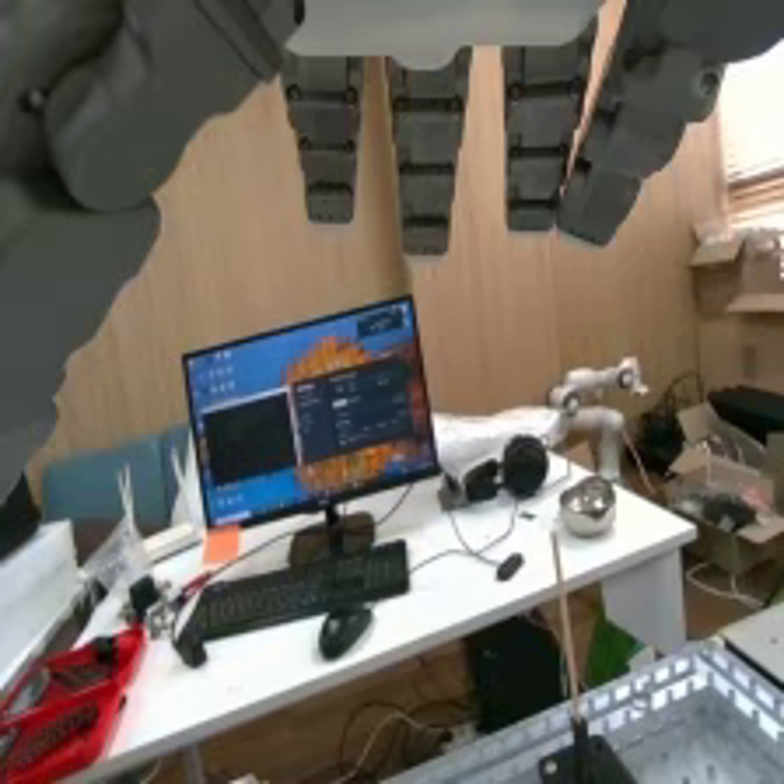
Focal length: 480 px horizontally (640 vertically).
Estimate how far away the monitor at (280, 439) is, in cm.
110.3
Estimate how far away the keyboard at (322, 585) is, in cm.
95.6
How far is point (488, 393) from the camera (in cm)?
280.2
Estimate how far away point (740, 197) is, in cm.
303.8
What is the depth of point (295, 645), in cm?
82.7
